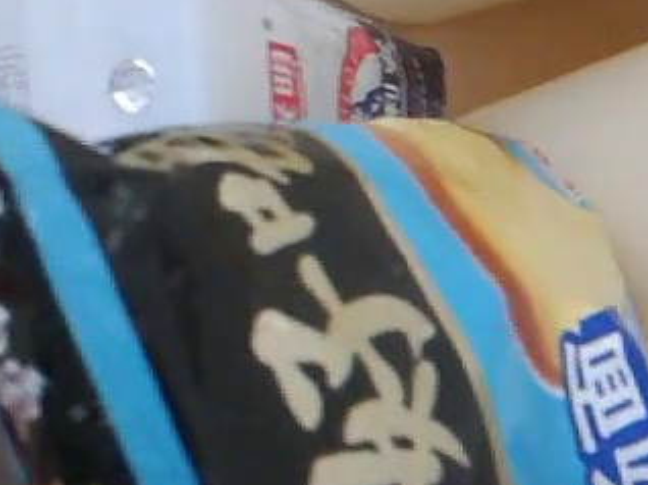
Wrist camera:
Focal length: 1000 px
Does pixel x=111, y=96 appear deeper in the image than pixel x=21, y=349?
Answer:
Yes.
Range to pixel x=437, y=245? A rough figure will do. Tell me briefly.
Answer:
Pixel x=437, y=245 sits about 0.11 m away.
how far is the point at x=131, y=31 from the blue-black bag at x=335, y=418 in real life
A rough figure will do. Tell me briefly.
Answer:
Close to 0.08 m.
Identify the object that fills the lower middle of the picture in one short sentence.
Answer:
It is a glossy printed package, apparently a food packet.
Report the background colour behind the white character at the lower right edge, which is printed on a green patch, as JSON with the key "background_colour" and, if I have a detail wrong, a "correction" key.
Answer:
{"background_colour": "blue", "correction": "The patch behind the white character is blue, not green."}
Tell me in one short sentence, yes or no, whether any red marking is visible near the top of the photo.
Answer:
Yes, there is red marking near the top.
Tell me which of the blue-black bag at x=335, y=418 and the point at x=131, y=31 is more distant from the lens. Tell me briefly.
Answer:
The point at x=131, y=31 is further away.
